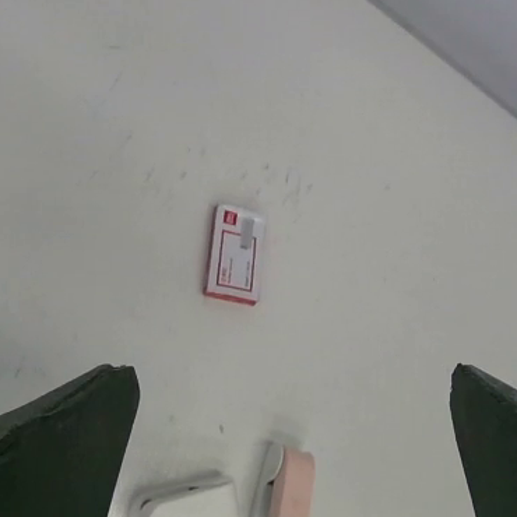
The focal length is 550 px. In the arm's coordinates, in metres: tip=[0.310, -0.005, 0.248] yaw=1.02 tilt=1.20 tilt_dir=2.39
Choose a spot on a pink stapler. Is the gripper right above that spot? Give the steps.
Pink stapler: at (282, 499)
Spot straight below the gripper: (124, 422)
Offset right in the image ≈ 0.097 m
Offset up in the image ≈ -0.046 m
Image right, in the arm's axes = (cos(yaw), sin(yaw)) = (cos(1.02), sin(1.02)) = (0.523, 0.852)
Image up, in the arm's axes = (-sin(yaw), cos(yaw)) = (-0.852, 0.523)
Move = offset right · image right + offset up · image up = 0.097 · (0.523, 0.852) + (-0.046) · (-0.852, 0.523) = (0.090, 0.059) m
Goal = tip + move = (0.310, -0.005) + (0.090, 0.059) = (0.400, 0.054) m
Length of the move = √(0.090² + 0.059²) = 0.108 m
Lined up (within 0.02 m)? 0.108 ≥ 0.02, so no
